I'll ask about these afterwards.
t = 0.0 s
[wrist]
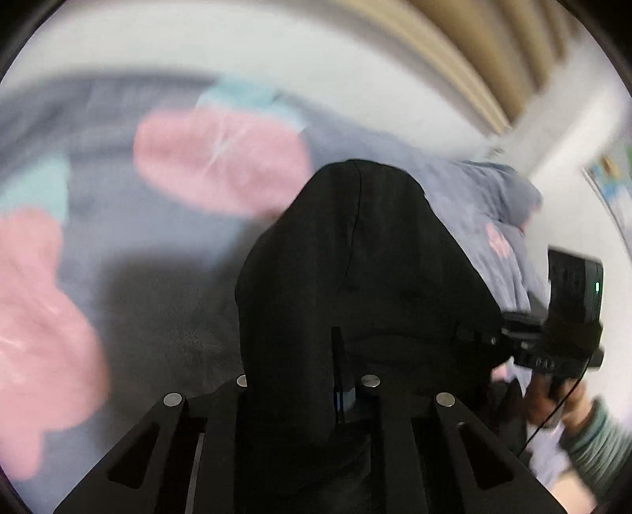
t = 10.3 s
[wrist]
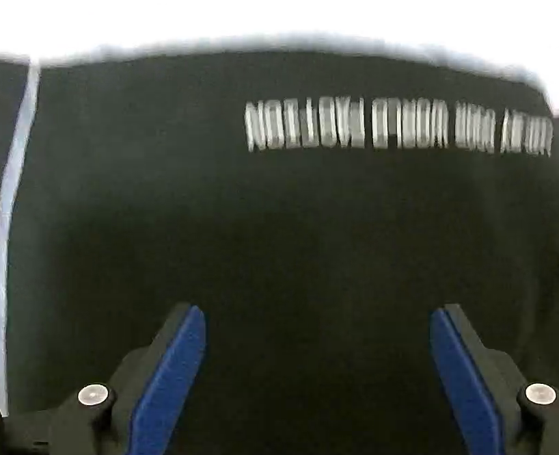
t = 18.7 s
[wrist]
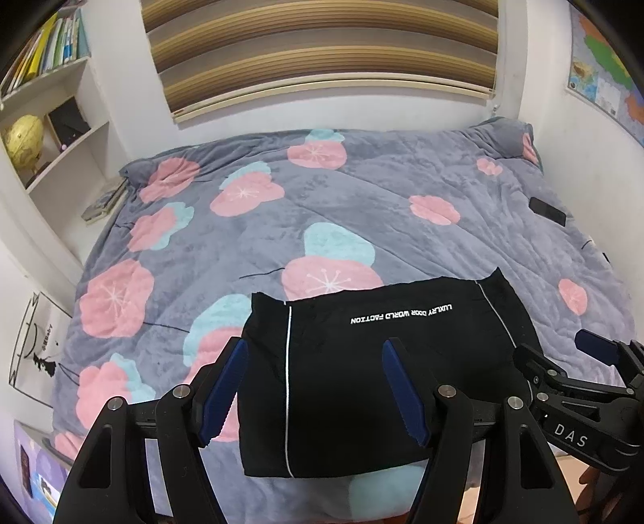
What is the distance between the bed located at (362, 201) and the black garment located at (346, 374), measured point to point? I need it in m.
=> ~0.484 metres
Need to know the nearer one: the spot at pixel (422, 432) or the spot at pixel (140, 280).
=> The spot at pixel (422, 432) is closer to the camera.
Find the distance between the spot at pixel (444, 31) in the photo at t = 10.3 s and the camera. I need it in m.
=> Approximately 0.310 metres.
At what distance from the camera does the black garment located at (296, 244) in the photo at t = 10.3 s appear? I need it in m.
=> Estimated at 0.187 metres.
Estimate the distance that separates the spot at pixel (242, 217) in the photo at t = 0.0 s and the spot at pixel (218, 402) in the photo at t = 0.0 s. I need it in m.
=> The distance is about 0.165 metres.
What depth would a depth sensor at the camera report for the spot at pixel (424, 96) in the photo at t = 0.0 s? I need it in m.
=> The camera is 0.396 metres from the spot at pixel (424, 96) in the photo at t = 0.0 s.
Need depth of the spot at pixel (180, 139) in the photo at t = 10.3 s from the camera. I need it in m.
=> The depth is 0.190 metres.
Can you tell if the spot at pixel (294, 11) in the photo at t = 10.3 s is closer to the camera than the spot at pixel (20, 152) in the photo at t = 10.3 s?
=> no
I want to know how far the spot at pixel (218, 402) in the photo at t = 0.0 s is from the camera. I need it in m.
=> The spot at pixel (218, 402) in the photo at t = 0.0 s sits about 0.069 metres away.
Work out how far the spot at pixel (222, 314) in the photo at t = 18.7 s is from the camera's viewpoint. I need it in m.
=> Roughly 0.485 metres from the viewpoint.
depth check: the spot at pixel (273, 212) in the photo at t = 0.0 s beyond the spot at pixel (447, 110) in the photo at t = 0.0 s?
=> no
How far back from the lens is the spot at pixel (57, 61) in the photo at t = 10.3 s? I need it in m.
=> It's 0.212 metres away.
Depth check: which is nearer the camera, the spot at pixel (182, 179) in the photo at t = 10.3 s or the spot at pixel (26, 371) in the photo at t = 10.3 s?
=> The spot at pixel (26, 371) in the photo at t = 10.3 s sits closer.
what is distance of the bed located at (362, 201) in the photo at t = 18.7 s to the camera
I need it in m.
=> Around 0.659 metres.
